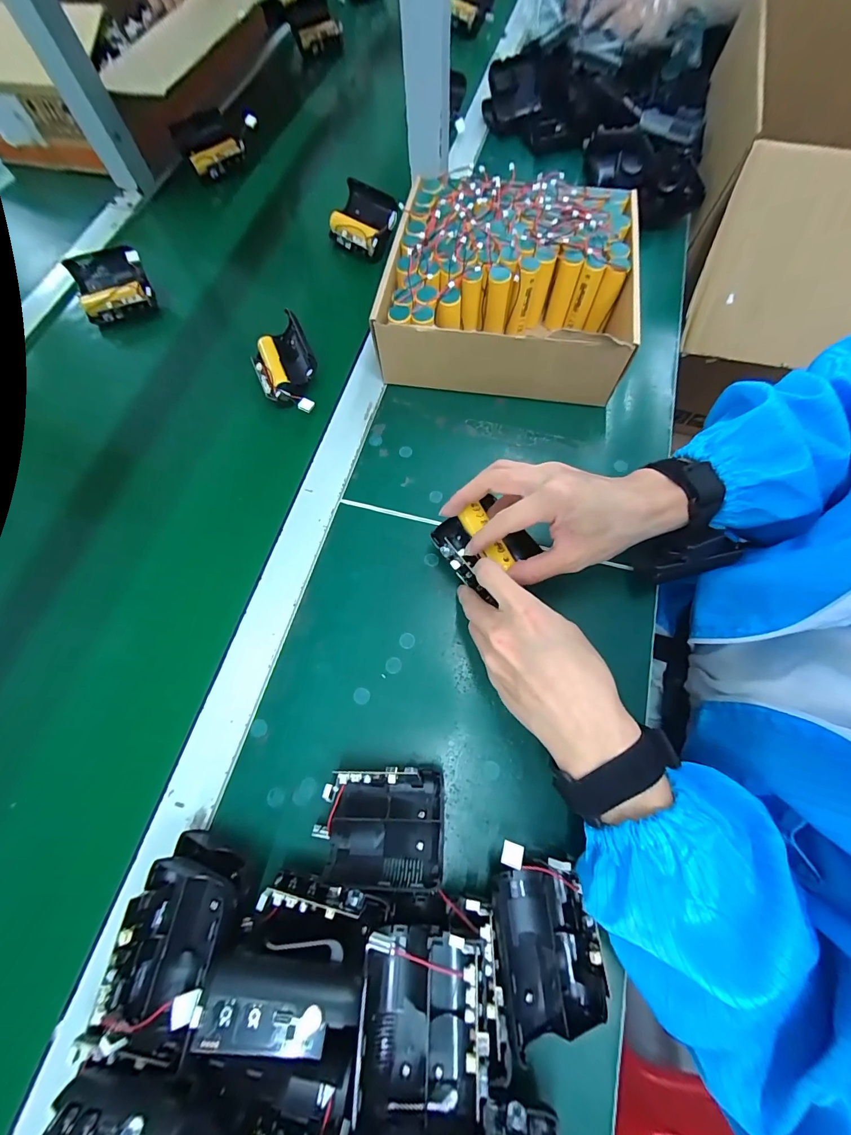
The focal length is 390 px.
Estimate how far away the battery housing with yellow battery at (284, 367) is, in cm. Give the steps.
Edge pixels: (287, 309), (308, 413)
True size ≈ 11.1 cm
Size in the image = √((308 − 287)² + (413 − 309)²) = 106 px
Depth = focal length × true size ÷ size in the image = 390 × 11.1 ÷ 106 = 40.8 cm
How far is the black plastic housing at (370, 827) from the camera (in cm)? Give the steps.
Edge pixels: (313, 830), (443, 830)
True size ≈ 8.9 cm
Size in the image = 443 − 313 = 130 px
Depth = focal length × true size ÷ size in the image = 390 × 8.9 ÷ 130 = 26.7 cm
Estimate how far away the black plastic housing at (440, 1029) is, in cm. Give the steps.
Edge pixels: (440, 892), (440, 1134)
True size ≈ 13.4 cm
Size in the image = 1134 − 892 = 242 px
Depth = focal length × true size ÷ size in the image = 390 × 13.4 ÷ 242 = 21.6 cm
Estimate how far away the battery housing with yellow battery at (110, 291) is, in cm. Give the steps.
Edge pixels: (78, 297), (148, 277)
True size ≈ 8.7 cm
Size in the image = √((148 − 78)² + (297 − 277)²) = 73 px
Depth = focal length × true size ÷ size in the image = 390 × 8.7 ÷ 73 = 46.5 cm
